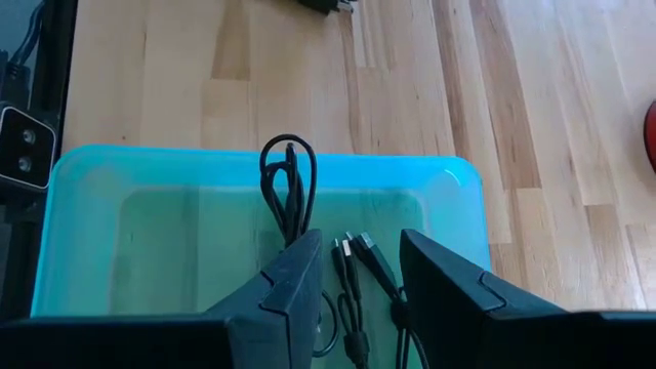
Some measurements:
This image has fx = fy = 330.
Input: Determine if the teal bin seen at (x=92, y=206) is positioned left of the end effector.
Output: yes
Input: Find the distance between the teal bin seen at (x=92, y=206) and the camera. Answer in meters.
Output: 0.209 metres
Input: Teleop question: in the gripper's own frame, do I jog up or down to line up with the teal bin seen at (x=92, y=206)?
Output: down
